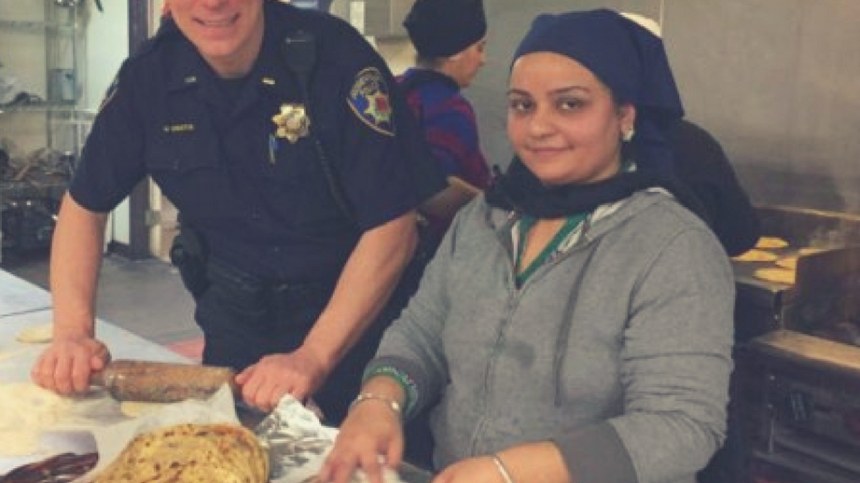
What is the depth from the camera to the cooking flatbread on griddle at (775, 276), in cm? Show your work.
Opposite edges: (755, 272), (795, 278)
Real size across the line of sight ≈ 10.1 cm
Size in the image = √((795 - 755)² + (278 - 272)²) = 40 px
Focal length ≈ 970 px
Depth = focal length × real size / size in the image = 970 × 10.1 / 40 = 244.9 cm
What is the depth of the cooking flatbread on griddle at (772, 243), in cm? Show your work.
Opposite edges: (757, 242), (789, 244)
Real size across the line of sight ≈ 9.2 cm
Size in the image = √((789 - 757)² + (244 - 242)²) = 32 px
Depth = focal length × real size / size in the image = 970 × 9.2 / 32 = 278.9 cm
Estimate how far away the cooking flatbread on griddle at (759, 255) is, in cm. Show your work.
Opposite edges: (735, 257), (779, 257)
Real size across the line of sight ≈ 12.1 cm
Size in the image = 779 - 735 = 44 px
Depth = focal length × real size / size in the image = 970 × 12.1 / 44 = 266.8 cm
